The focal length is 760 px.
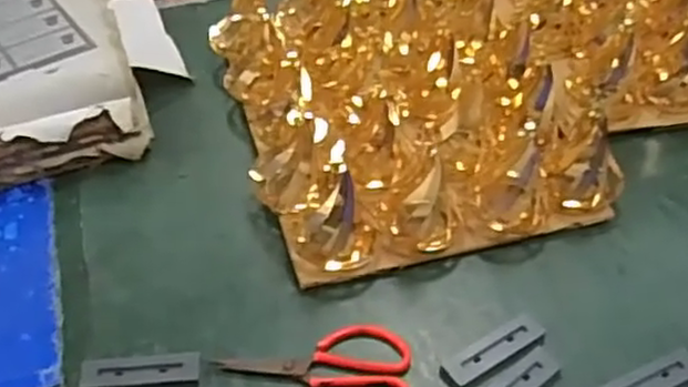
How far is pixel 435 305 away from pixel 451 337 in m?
0.045

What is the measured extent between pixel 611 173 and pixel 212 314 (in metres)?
0.454

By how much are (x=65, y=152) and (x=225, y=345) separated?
1.025 ft

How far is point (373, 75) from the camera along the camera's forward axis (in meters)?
0.946

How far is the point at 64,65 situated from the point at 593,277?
63.8cm

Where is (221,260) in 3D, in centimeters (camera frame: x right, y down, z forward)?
(-13.0, 7.0, 80.4)

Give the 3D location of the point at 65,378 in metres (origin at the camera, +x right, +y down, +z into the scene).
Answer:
(-0.258, 0.172, 0.703)

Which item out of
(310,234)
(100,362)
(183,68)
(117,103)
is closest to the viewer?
(100,362)

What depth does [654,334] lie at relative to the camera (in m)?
0.741

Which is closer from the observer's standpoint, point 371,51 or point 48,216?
point 48,216

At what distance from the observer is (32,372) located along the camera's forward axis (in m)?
0.707

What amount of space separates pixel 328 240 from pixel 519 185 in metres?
0.213

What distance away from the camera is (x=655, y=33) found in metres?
1.037

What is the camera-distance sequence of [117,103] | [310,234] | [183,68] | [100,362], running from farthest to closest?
[183,68] > [117,103] > [310,234] > [100,362]

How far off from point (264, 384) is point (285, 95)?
368mm

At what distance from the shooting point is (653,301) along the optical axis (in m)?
0.767

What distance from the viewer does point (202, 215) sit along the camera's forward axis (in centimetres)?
85.0

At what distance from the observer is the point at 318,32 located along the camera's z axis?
100.9cm

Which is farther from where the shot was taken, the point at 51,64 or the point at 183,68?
the point at 183,68

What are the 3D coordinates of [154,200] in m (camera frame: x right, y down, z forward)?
(-0.216, 0.008, 0.869)

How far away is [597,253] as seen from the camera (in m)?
0.809

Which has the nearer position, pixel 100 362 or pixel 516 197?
pixel 100 362

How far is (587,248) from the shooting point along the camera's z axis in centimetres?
81.6
